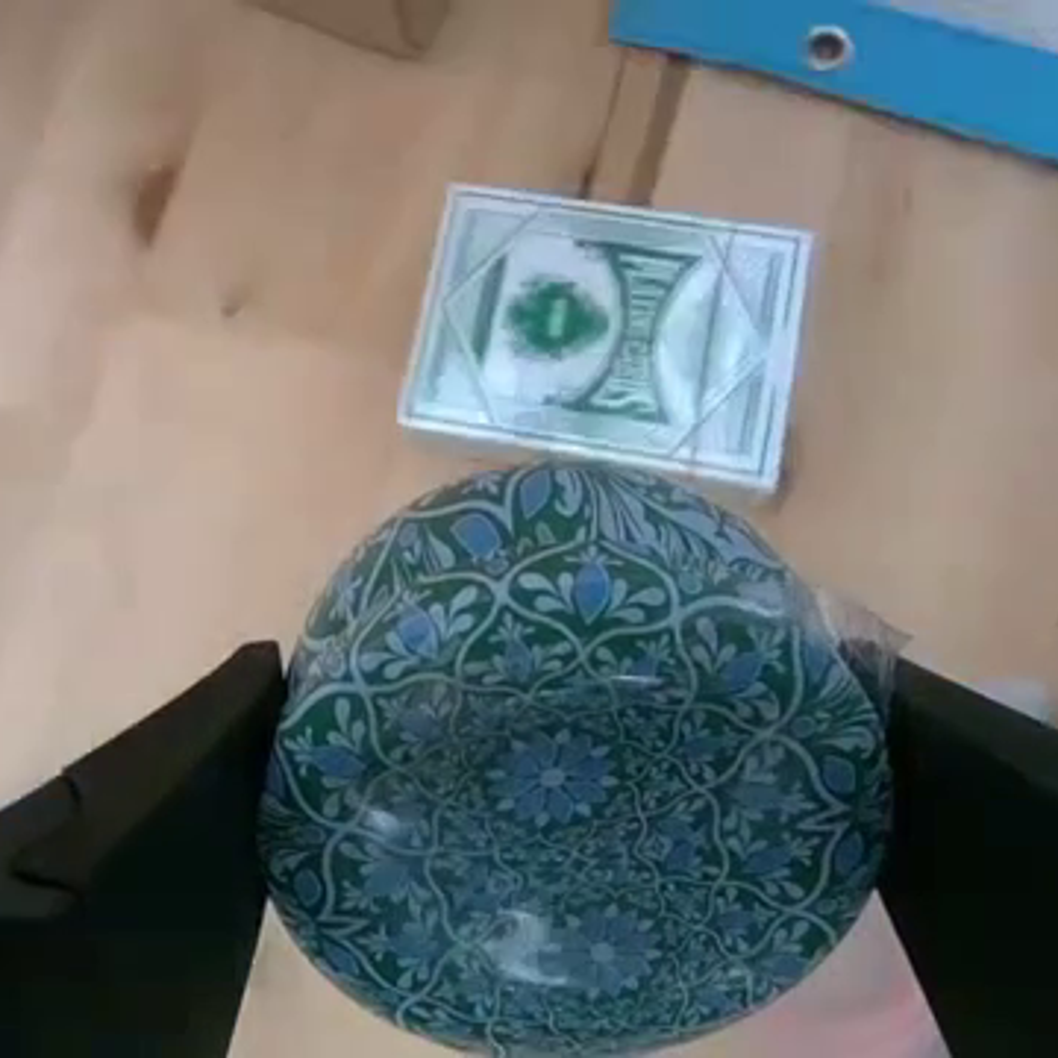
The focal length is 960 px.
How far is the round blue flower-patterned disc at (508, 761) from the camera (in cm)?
8.8
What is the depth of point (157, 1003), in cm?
6.9
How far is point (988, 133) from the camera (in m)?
0.246
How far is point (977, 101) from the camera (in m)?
0.248
